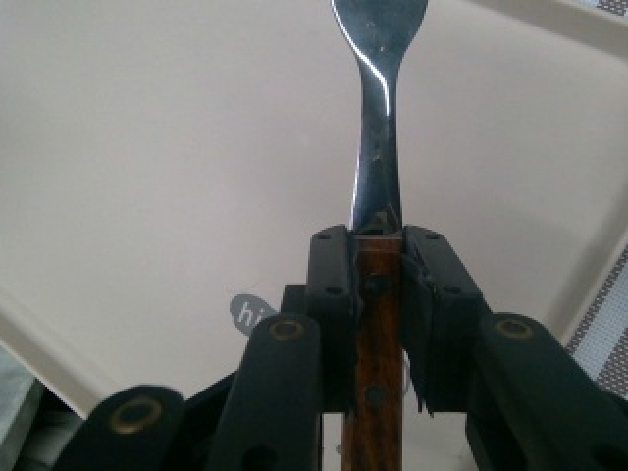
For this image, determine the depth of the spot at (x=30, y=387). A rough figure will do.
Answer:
0.26 m
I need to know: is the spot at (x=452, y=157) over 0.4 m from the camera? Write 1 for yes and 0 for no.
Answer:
0
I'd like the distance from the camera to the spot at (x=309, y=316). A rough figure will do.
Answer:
0.07 m
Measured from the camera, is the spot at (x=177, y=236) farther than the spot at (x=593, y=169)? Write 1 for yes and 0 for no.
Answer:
1
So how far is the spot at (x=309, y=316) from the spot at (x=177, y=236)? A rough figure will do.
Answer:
0.17 m
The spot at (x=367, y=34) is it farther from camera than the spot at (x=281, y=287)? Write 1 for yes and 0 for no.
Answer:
0
